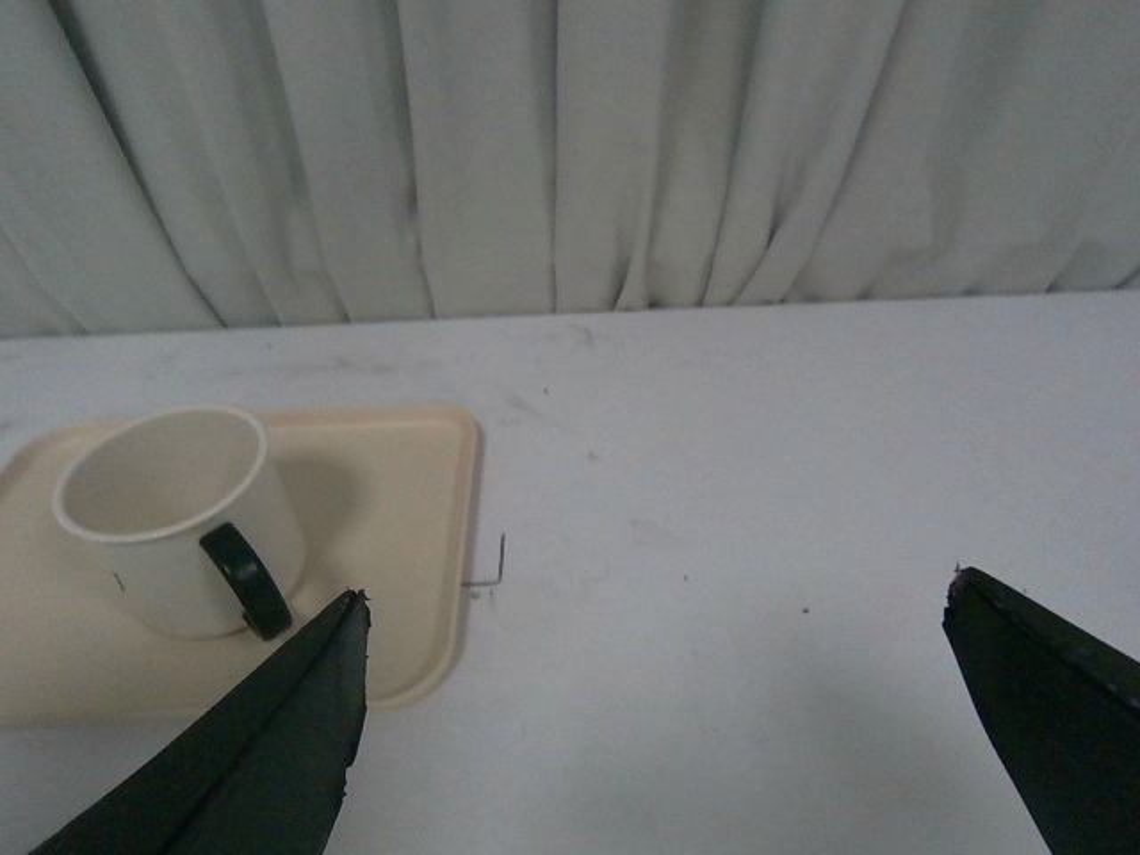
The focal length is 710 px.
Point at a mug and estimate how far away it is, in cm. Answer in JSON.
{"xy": [184, 578], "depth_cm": 32.0}
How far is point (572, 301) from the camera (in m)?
0.581
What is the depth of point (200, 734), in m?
0.071
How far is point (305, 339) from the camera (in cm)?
57.7
